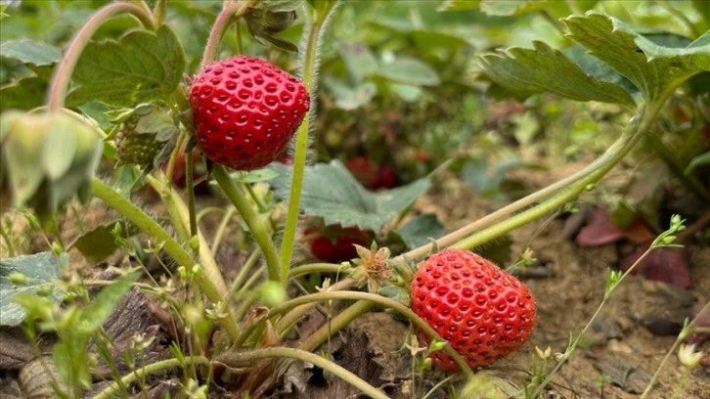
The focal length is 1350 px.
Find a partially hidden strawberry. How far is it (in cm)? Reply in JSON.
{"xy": [471, 307], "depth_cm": 33.3}
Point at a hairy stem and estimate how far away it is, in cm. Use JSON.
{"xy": [166, 244], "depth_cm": 33.1}
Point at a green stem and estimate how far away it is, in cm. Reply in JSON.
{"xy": [536, 196], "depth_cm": 36.8}
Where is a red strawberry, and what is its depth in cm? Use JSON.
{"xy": [245, 110], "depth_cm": 32.2}
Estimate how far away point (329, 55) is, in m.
0.55
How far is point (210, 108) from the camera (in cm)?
32.1
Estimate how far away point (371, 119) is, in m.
0.55
